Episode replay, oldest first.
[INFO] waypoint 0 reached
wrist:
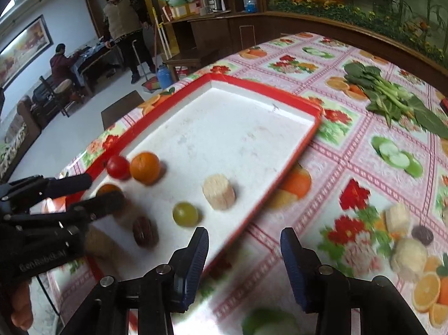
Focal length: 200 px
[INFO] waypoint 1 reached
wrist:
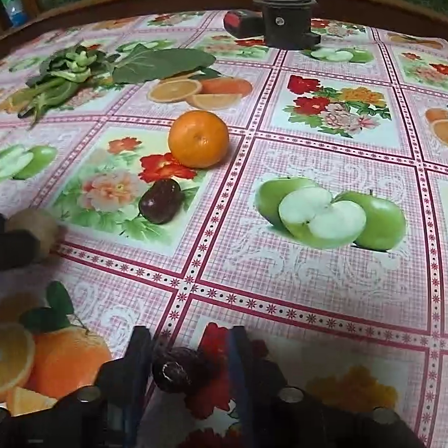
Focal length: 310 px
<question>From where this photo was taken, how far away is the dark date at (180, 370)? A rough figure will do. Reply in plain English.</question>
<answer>The dark date at (180, 370) sits about 11 cm away.</answer>
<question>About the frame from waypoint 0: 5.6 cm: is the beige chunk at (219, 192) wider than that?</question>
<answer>No</answer>
